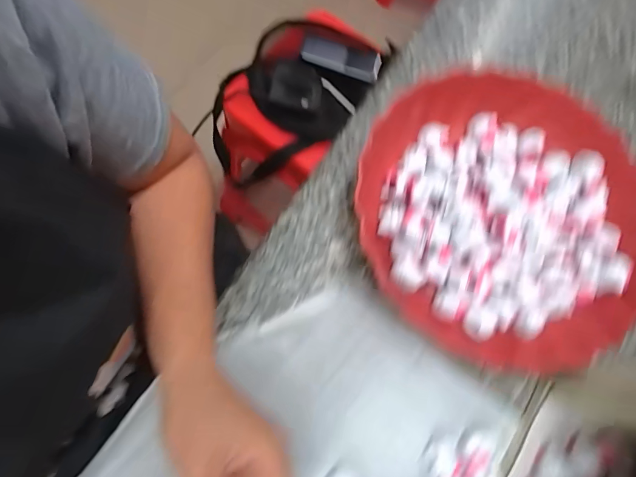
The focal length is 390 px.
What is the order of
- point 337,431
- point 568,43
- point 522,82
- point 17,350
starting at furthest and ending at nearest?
point 568,43 → point 522,82 → point 337,431 → point 17,350

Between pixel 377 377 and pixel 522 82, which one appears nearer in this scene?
pixel 377 377

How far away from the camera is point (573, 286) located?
0.959 feet

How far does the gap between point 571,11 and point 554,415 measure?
0.420 m

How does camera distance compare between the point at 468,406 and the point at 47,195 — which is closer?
the point at 47,195

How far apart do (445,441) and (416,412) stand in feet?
0.090

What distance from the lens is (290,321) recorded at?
0.299m

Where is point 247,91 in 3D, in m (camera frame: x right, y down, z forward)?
(-0.112, -0.239, 0.637)

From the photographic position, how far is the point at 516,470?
0.261 metres

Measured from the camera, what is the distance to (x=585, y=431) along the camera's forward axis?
0.257m

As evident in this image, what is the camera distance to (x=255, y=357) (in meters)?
0.293

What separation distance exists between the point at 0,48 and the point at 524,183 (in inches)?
13.17

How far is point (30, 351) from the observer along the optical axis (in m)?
0.197

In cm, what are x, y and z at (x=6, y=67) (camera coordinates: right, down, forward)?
(-12.8, -7.1, 16.9)

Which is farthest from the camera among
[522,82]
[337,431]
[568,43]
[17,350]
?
[568,43]

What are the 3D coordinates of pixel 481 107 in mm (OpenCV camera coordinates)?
(148, -118, 338)

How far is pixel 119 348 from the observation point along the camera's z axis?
24.5 cm

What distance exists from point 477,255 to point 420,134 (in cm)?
11.7

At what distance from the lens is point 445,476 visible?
0.264 metres

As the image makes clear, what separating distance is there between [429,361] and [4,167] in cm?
27.7

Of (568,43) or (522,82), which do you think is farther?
(568,43)

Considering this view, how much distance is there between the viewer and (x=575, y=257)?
0.294 meters

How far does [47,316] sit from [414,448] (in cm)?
24.1
